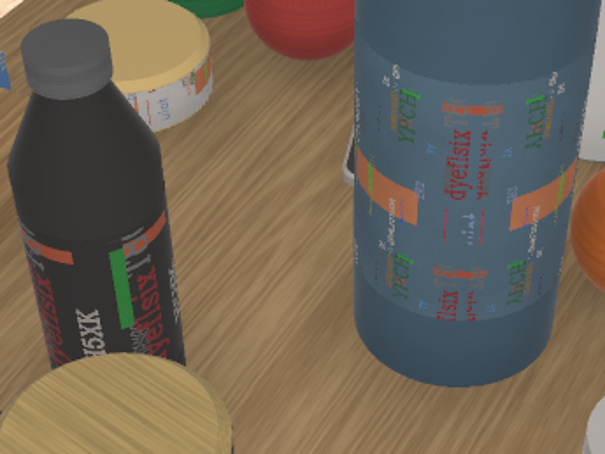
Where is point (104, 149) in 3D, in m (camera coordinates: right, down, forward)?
(-0.069, -0.027, 0.476)

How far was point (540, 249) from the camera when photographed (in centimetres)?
52.4

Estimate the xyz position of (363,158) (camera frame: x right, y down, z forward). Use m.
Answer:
(0.023, -0.026, 0.516)

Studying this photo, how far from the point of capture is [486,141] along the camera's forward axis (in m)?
0.476

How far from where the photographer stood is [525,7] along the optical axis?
44.0 cm

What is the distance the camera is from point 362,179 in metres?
0.525

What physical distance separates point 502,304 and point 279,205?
0.155 metres

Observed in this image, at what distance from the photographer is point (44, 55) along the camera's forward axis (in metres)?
0.461

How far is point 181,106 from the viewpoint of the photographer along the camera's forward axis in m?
0.690

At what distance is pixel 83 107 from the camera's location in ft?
1.541

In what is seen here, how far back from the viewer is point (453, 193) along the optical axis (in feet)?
1.617

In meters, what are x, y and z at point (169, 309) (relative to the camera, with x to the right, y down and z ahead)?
(-0.053, 0.033, 0.538)

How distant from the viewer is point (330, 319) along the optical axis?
1.949 feet

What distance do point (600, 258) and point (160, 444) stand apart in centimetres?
24.1
